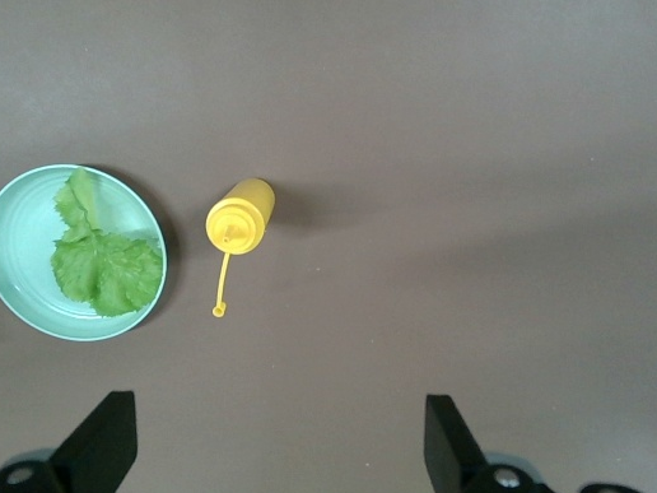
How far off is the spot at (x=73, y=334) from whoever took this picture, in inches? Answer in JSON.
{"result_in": 21.8}
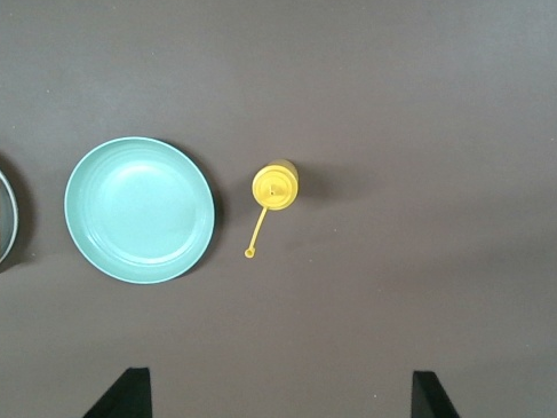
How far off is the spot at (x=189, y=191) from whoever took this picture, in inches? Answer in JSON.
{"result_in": 24.1}
